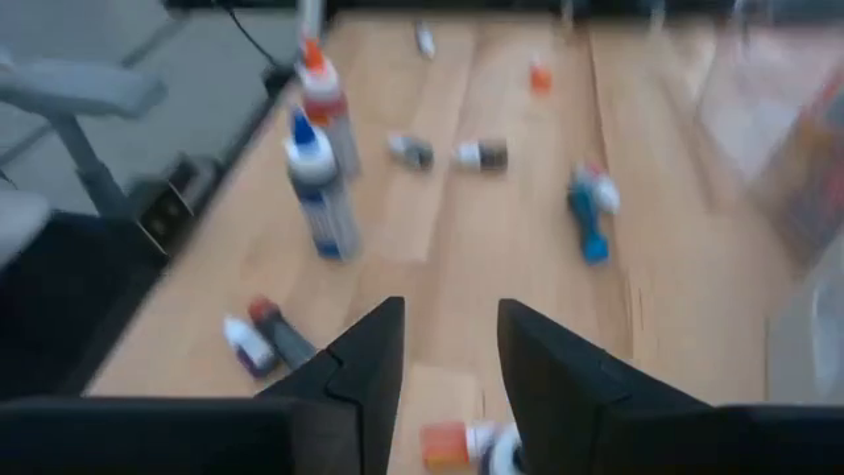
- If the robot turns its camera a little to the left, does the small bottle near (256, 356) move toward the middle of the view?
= yes
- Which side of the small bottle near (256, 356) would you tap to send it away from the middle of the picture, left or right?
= right
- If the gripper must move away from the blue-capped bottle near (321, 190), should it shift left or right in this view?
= right
